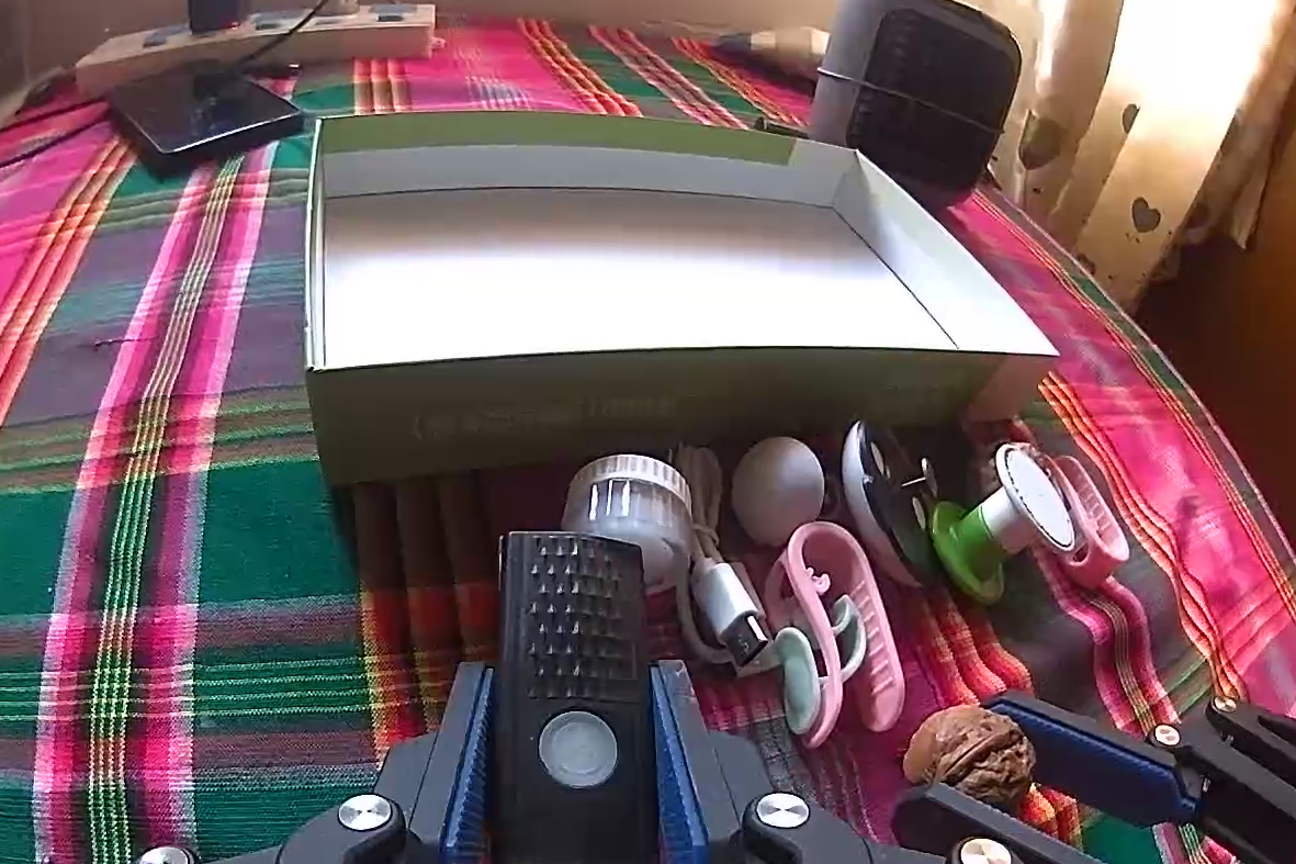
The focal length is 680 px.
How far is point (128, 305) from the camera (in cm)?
18.3
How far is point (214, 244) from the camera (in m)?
0.206
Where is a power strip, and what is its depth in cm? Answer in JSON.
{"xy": [378, 40], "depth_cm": 34.5}
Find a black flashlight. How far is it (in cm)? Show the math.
Position in the image: (573, 630)
Edges: (497, 710), (651, 707)
Size in pixels = √((651 − 497)² + (710 − 707)²) = 154 px
True size ≈ 2.6 cm
Depth = focal length × true size / size in pixels = 680 × 2.6 / 154 = 11.5 cm
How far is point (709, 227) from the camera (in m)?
0.255
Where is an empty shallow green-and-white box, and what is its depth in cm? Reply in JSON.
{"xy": [626, 414], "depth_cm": 15.7}
